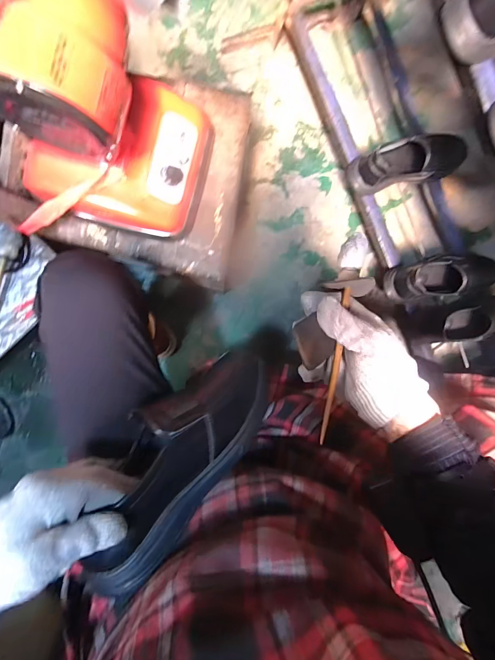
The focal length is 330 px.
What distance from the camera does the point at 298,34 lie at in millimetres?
736

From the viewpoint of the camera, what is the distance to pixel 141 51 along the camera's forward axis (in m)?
0.770

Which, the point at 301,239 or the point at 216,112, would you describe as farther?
the point at 301,239

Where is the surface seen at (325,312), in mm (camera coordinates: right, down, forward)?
(70, -15, 297)

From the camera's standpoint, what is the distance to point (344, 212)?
34.44 inches

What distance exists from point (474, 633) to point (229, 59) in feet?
3.578

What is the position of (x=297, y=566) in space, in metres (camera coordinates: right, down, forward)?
(0.037, 0.173, 0.242)

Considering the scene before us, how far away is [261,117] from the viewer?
83.3cm

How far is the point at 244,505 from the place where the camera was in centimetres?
31.2

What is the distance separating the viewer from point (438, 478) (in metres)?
0.272

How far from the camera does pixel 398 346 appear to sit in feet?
0.971

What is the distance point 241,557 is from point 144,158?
450 mm

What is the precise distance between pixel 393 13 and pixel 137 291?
1.033 meters

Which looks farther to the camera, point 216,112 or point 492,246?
point 492,246

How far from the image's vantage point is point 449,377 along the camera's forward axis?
0.489m

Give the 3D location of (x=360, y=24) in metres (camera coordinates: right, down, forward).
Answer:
(0.292, -0.789, 0.854)

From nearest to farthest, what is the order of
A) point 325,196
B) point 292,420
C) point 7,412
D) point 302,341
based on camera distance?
point 302,341 → point 292,420 → point 7,412 → point 325,196

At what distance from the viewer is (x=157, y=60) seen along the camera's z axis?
0.786m

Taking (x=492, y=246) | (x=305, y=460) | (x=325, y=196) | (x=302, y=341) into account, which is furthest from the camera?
(x=492, y=246)

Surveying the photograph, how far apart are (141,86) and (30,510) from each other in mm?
484

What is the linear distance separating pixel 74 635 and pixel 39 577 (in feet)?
0.498

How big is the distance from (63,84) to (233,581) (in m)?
0.420

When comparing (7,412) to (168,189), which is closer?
(168,189)
